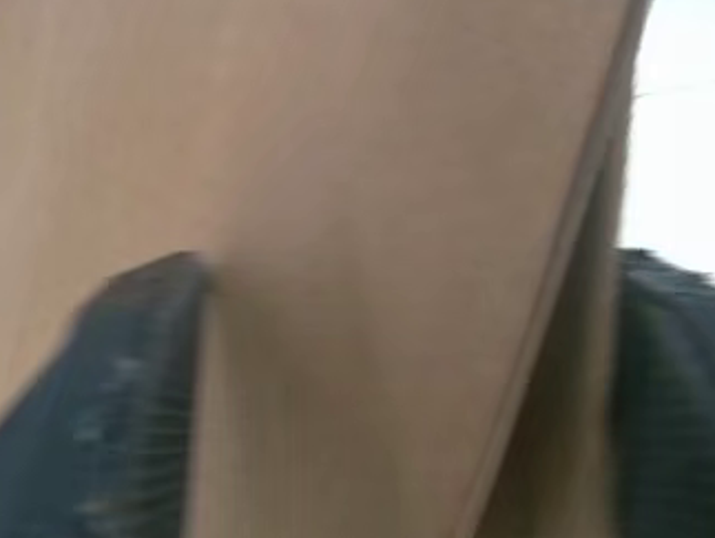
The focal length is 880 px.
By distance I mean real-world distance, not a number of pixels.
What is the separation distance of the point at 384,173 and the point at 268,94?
0.02 metres

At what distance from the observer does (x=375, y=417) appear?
0.276 feet

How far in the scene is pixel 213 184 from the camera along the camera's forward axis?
0.11m

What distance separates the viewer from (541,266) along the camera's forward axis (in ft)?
0.23

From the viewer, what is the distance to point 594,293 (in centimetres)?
7.4

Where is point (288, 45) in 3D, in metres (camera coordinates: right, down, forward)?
(-0.007, -0.025, 0.095)

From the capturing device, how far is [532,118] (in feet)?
0.23

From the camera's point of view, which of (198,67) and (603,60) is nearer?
(603,60)

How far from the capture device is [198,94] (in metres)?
0.11

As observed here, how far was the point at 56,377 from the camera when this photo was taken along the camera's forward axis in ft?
0.24

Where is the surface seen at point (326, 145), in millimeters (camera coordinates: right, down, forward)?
(-3, -13, 89)

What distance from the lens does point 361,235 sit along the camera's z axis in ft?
0.28

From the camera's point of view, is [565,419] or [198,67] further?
[198,67]

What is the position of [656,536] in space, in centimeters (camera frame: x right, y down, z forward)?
(2.5, 2.2, 7.5)

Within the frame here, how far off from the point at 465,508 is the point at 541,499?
11 millimetres

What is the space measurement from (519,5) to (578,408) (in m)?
0.04

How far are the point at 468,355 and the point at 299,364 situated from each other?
24 mm

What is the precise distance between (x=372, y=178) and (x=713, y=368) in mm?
34

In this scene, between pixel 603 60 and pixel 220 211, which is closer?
pixel 603 60

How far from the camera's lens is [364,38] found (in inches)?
3.31
